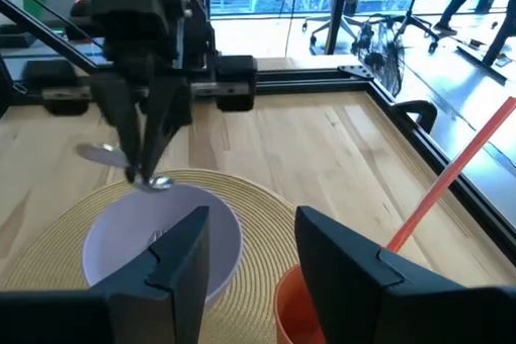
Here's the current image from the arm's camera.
compared to the red straw near (453, 170), the bowl near (138, 218) is more to the left in this shot.
the bowl near (138, 218) is the destination; in depth from the camera, the red straw near (453, 170) goes farther
